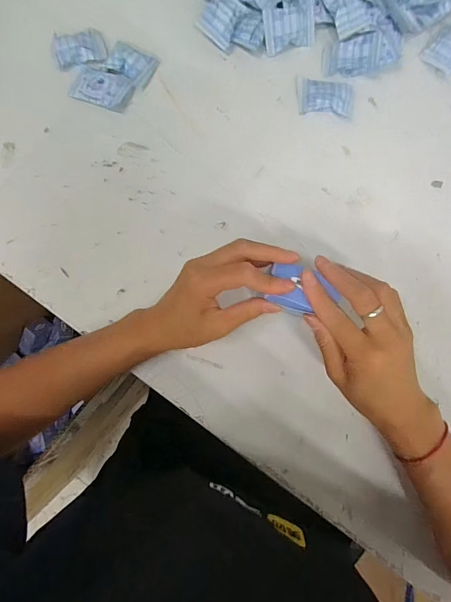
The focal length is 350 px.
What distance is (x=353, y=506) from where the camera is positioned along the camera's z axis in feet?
1.175

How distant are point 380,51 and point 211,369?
1.332 ft

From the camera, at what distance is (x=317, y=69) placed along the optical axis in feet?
1.352

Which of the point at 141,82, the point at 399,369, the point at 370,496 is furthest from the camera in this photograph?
the point at 141,82

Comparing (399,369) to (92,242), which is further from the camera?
(92,242)

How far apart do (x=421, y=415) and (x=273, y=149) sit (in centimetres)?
31.0

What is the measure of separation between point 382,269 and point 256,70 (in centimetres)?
27.5

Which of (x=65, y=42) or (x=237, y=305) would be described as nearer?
(x=237, y=305)

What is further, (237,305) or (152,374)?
(152,374)

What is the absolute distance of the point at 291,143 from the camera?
1.320 feet

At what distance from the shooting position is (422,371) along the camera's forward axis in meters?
0.380

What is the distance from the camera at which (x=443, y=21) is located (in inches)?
16.75

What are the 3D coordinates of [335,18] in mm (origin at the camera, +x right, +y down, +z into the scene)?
(126, -324, 401)

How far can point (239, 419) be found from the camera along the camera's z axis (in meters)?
0.363

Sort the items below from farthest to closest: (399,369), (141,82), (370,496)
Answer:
1. (141,82)
2. (370,496)
3. (399,369)

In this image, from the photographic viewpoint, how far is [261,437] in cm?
36.1

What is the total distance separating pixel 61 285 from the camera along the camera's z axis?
0.371m

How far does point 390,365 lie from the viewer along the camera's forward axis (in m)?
0.267

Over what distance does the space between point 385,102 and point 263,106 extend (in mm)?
145

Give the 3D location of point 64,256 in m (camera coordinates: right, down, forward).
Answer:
(-0.173, -0.047, 0.377)

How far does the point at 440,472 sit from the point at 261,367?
7.19 inches

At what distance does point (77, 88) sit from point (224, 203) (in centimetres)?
20.9

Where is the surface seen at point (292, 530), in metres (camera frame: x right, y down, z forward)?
(0.057, 0.196, 0.298)
